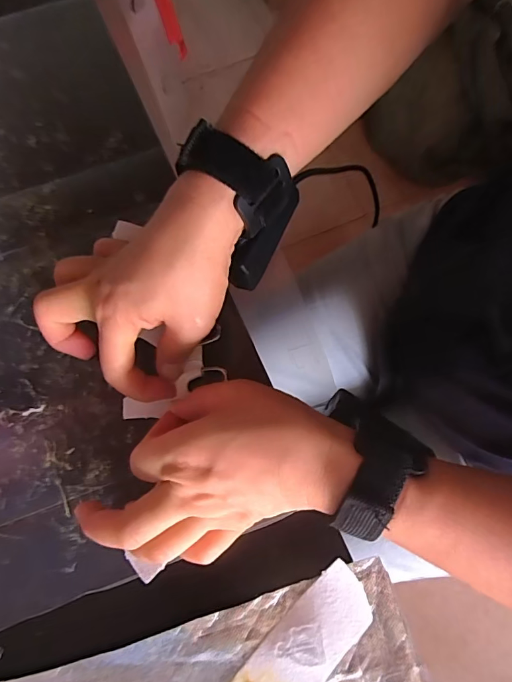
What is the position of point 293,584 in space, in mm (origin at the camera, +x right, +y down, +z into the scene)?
(22, 141, 235)

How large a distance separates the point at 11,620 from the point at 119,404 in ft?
0.431

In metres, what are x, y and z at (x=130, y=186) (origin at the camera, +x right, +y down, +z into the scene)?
(-0.089, -0.109, 0.321)

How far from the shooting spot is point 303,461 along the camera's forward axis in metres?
0.197

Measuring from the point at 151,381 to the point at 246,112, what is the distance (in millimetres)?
154

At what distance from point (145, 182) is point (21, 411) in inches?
7.05

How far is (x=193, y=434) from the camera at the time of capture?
211mm

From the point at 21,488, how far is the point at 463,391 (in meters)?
0.312

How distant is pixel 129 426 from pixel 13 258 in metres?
0.145

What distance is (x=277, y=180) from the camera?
8.76 inches

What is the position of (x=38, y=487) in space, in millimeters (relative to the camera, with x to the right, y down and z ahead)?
(-131, 90, 259)

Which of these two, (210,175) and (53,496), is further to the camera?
(53,496)

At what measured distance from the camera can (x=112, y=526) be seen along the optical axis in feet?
0.698

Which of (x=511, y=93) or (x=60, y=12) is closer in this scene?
(x=60, y=12)

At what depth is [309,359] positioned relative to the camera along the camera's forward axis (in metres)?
0.436

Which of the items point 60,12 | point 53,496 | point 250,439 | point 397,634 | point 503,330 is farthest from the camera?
point 60,12

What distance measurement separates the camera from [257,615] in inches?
9.04

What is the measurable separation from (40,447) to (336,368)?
27.7 cm

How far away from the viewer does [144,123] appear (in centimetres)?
34.4

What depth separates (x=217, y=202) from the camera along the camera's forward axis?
0.211 metres

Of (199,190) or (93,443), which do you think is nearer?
(199,190)

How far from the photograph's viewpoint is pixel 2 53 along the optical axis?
0.360 m

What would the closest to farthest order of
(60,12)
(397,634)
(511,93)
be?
1. (397,634)
2. (60,12)
3. (511,93)
